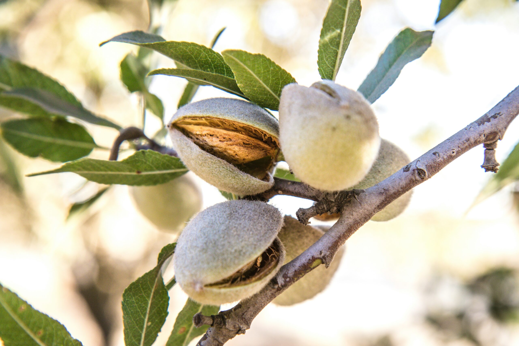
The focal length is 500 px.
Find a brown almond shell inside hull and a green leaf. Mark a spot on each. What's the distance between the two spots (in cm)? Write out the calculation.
Brown almond shell inside hull: at (232, 142), depth: about 14.8 cm
Green leaf: at (127, 168), depth: about 16.4 cm
Offset across the image: about 3.6 cm
Depth offset = 16.4 - 14.8 = 1.6 cm
Straight-line distance = sqrt(offset across the image^2 + depth offset^2) = sqrt(3.6^2 + 1.6^2) = 3.9 cm
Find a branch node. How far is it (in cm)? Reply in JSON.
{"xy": [490, 158], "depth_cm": 14.7}
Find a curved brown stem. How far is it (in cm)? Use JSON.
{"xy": [135, 136], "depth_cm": 19.9}
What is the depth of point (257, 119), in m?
0.137
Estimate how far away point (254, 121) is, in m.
0.136
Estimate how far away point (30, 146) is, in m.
0.203
